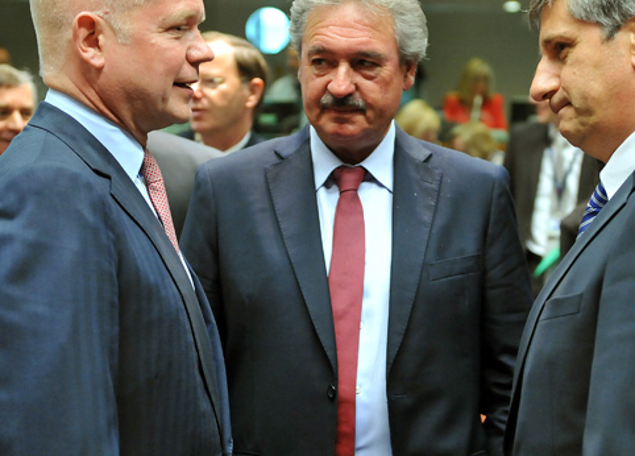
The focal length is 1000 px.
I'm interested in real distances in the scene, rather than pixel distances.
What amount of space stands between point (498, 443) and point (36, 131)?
4.27 feet

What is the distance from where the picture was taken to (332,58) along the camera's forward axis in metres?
2.36

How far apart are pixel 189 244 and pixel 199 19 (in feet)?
2.11

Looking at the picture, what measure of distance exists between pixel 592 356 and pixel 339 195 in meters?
0.99

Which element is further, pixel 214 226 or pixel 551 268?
pixel 551 268

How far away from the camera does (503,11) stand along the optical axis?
8.87 meters

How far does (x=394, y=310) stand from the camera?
7.37ft

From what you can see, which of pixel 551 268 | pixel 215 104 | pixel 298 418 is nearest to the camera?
pixel 298 418

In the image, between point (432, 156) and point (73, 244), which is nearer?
point (73, 244)

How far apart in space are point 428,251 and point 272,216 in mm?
375

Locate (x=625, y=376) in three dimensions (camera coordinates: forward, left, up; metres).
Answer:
(1.37, -0.43, -0.21)

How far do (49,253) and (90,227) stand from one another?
79 mm

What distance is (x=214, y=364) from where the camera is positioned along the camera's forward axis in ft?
6.02

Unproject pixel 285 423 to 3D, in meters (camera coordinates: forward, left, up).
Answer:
(2.23, 0.07, -0.44)

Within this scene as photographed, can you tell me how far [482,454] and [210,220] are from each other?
2.76 feet

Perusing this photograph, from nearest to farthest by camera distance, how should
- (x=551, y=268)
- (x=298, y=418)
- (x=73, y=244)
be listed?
(x=73, y=244)
(x=298, y=418)
(x=551, y=268)

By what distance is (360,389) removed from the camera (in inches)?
88.3

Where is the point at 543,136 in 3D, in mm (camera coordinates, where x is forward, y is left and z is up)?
(5835, -1333, 541)

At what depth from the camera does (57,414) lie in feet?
4.85

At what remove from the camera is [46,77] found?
1.80 metres

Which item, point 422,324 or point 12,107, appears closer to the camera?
point 422,324

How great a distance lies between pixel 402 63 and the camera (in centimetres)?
243

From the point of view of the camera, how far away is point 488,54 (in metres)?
8.79
